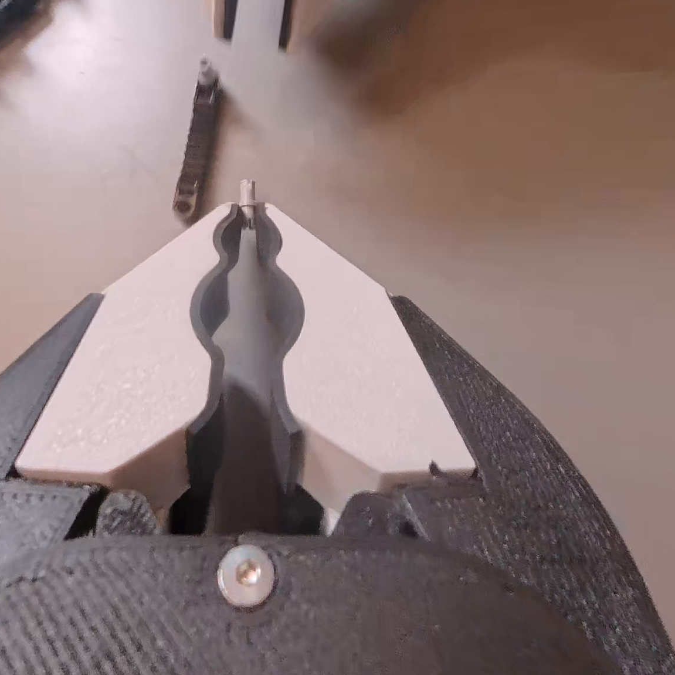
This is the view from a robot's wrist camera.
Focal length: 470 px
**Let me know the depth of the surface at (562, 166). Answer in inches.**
6.5 in.

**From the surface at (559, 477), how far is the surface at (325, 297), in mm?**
47 mm.

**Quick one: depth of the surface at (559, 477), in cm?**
7.5 cm.

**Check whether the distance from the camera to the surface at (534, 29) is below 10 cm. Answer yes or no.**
No.

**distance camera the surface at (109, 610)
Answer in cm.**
5.0 cm.

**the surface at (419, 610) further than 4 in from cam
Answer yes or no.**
No.

